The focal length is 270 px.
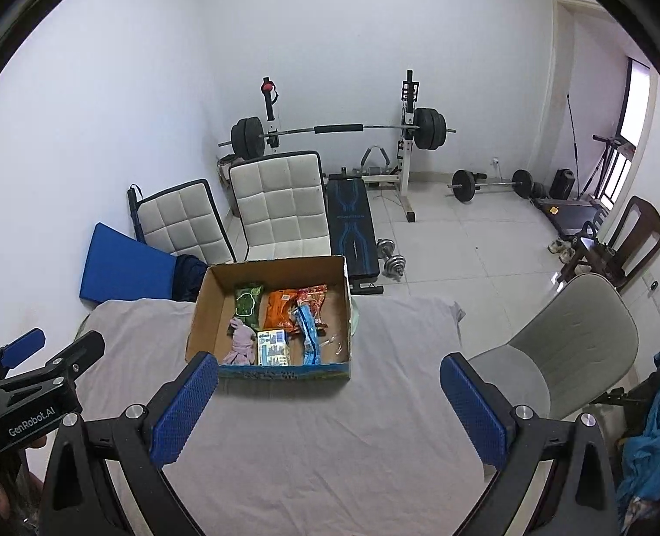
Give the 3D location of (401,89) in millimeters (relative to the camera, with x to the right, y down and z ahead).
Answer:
(487, -1242, 1507)

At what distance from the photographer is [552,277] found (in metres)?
1.408

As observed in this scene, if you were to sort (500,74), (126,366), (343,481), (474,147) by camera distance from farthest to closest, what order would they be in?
(474,147) > (500,74) > (126,366) > (343,481)

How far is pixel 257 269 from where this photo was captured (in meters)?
0.606

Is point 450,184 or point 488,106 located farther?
point 450,184

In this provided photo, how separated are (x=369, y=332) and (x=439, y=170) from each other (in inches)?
76.54

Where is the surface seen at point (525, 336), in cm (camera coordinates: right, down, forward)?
(70.4, 24.3, 75.2)

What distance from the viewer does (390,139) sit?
1771mm

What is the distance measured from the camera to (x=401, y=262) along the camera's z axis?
1.450 metres

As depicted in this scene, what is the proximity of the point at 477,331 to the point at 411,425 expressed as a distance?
1004 mm

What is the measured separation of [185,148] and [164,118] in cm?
24.7

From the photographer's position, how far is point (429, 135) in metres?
1.425

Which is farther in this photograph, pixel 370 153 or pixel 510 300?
pixel 370 153

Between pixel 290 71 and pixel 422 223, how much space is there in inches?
54.92

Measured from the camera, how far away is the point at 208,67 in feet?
4.223

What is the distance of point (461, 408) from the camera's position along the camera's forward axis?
8.9cm

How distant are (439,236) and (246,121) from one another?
1.446m

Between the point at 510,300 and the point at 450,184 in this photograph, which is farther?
the point at 450,184

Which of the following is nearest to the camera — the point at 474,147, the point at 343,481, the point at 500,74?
the point at 343,481

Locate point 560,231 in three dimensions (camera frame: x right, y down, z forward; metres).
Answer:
(1.994, -0.337, 1.649)

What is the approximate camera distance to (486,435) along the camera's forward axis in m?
0.067

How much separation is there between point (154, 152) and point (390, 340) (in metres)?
1.208

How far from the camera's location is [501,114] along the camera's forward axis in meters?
1.565
